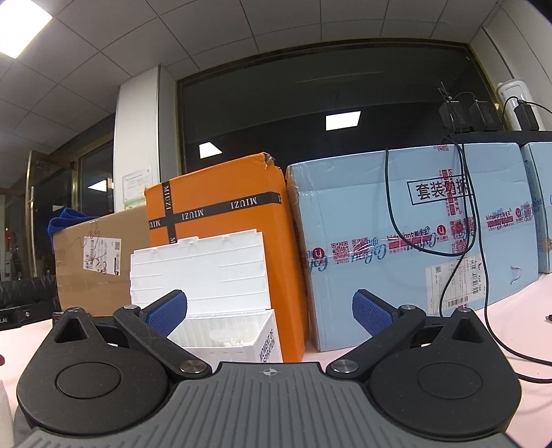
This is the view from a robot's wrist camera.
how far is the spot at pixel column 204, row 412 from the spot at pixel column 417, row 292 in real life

approx. 14.8 inches

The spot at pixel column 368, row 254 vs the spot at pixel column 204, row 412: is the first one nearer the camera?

no

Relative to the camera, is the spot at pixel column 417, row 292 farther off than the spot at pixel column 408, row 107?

no

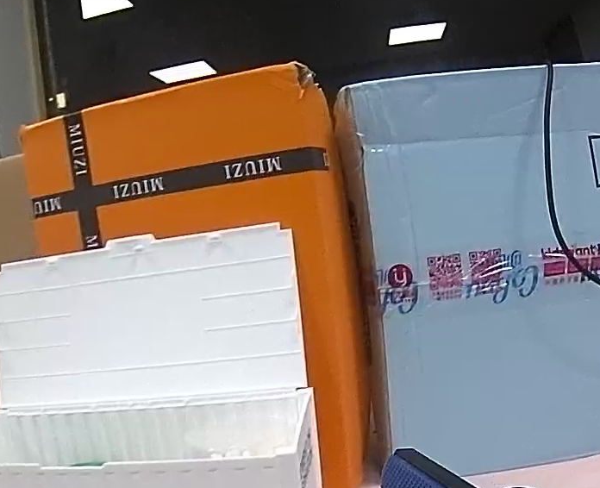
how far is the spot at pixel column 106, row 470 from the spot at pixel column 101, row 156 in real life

approx. 8.6 inches

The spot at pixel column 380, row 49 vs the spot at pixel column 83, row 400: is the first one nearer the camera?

no

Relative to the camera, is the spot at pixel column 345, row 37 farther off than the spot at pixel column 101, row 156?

yes

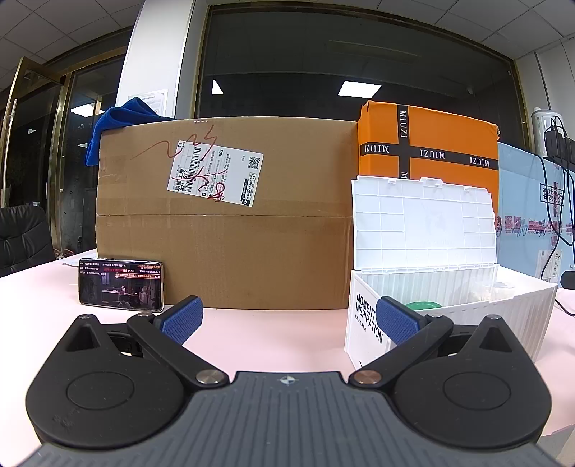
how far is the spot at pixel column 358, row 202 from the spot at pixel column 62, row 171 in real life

approx. 123.3 inches

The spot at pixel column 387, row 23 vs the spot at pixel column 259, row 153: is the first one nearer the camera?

no

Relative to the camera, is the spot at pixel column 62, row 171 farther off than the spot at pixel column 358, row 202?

yes

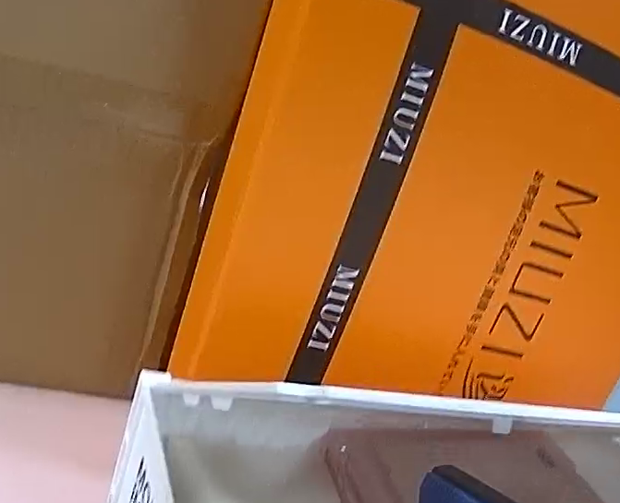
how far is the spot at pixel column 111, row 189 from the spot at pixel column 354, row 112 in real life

approx. 4.6 inches

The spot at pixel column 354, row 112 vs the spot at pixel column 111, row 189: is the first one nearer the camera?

yes

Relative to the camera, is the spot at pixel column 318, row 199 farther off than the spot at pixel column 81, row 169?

no

